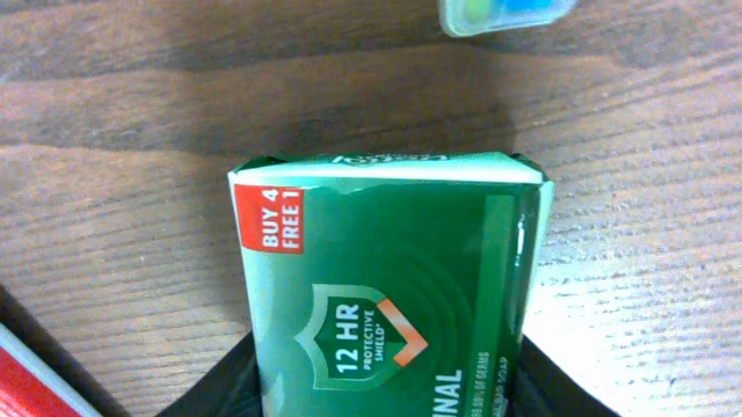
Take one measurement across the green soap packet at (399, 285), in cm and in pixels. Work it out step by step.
Physical span ~ 4.8 cm
Edges: (248, 287), (528, 284)
Apparent span = sqrt((528 - 248)**2 + (287 - 284)**2) = 280 px
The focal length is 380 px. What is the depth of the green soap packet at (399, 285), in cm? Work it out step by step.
Distance from the camera = focal length * physical span / apparent span = 380 * 4.8 / 280 = 6.5 cm
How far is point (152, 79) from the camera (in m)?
0.084
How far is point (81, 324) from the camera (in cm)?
10.6
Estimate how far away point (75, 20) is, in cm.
8.1
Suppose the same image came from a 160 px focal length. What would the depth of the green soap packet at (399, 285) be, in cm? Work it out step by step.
Distance from the camera = focal length * physical span / apparent span = 160 * 4.8 / 280 = 2.7 cm
